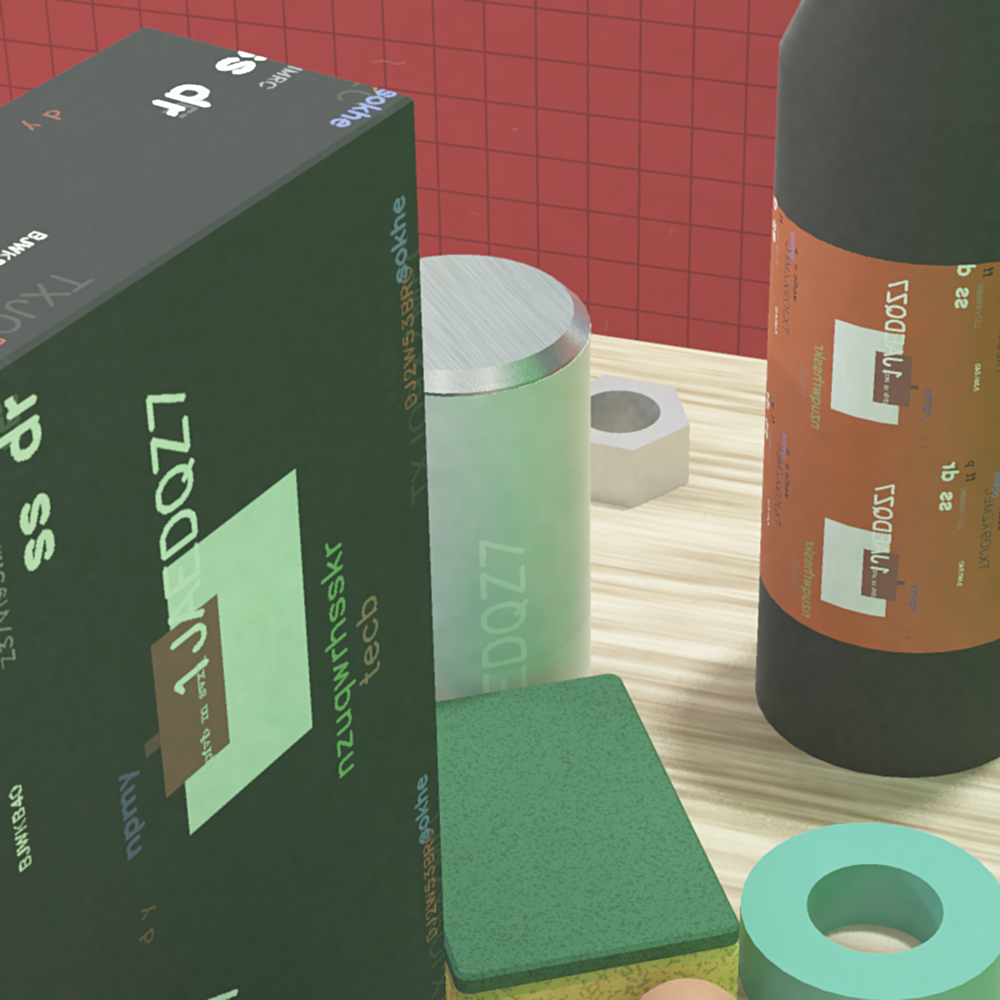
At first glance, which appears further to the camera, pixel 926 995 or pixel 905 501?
pixel 905 501

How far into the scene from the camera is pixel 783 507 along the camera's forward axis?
0.735m

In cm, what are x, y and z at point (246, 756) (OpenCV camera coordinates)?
(-4.1, 4.1, 46.7)

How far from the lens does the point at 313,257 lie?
0.442 meters

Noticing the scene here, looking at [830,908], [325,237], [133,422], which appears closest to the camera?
[133,422]

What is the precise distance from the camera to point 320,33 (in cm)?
115.1

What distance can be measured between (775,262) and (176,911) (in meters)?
0.300

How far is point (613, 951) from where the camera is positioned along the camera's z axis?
0.655 metres

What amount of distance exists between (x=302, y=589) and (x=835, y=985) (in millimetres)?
242

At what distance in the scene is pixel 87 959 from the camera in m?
0.444

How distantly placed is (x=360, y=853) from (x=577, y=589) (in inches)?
9.52

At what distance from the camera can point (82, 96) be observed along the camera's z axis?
17.90 inches

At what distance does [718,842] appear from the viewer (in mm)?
735

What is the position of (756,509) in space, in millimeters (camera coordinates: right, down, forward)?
(76, 3, 863)

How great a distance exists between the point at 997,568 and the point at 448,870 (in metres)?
0.159

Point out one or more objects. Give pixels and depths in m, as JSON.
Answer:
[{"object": "sponge", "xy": [570, 852], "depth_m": 0.684}]

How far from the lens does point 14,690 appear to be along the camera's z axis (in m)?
0.409

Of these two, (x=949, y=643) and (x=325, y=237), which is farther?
(x=949, y=643)
